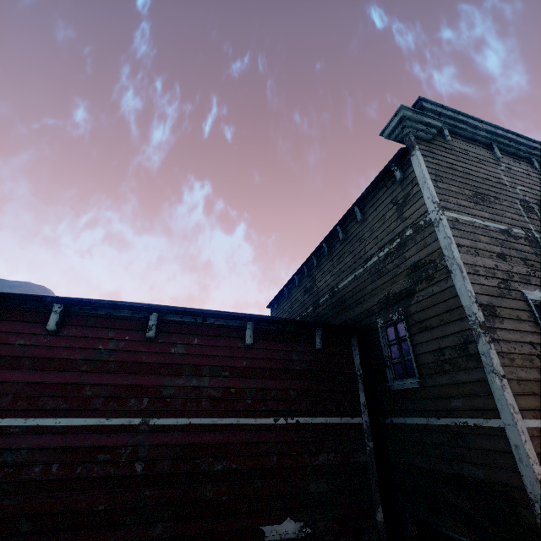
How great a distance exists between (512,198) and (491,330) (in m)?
4.70

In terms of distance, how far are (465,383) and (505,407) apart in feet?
2.26

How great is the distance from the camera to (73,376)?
505 cm

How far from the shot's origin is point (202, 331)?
20.0 feet

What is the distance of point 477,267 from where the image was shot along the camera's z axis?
213 inches

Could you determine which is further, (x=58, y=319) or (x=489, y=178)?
(x=489, y=178)

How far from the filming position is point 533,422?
409 cm

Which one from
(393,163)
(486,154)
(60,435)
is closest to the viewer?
(60,435)

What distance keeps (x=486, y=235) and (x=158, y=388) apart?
7704 mm

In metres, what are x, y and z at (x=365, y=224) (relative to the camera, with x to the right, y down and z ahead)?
(2.94, -1.42, 8.36)

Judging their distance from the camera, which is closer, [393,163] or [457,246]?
[457,246]

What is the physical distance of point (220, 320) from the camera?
6309 mm

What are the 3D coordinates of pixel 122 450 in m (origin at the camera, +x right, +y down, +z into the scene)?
(-2.61, 3.18, 4.79)

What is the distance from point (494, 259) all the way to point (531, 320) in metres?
1.35

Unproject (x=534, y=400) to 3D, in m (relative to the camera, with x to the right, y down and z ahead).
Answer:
(4.21, 2.07, 4.31)

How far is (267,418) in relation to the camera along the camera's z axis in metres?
5.70

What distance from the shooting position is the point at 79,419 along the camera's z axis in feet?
15.7

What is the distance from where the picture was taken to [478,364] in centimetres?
458

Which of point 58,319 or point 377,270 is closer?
point 58,319

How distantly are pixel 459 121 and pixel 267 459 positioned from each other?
10.1 metres

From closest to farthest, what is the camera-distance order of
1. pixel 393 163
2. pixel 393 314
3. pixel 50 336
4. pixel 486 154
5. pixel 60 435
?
pixel 60 435
pixel 50 336
pixel 393 314
pixel 393 163
pixel 486 154

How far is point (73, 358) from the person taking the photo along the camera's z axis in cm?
516

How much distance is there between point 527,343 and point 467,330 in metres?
1.08
